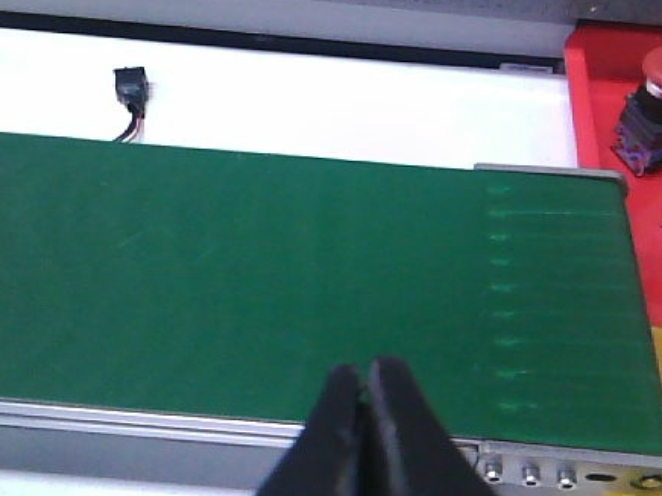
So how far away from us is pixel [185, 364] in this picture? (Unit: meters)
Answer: roughly 0.317 m
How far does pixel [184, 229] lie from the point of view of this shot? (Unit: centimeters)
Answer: roughly 36.2 cm
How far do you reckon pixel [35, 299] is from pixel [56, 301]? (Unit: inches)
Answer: roughly 0.4 in
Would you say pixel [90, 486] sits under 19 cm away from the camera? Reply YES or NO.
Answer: NO
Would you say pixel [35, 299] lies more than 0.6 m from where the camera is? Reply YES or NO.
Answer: NO
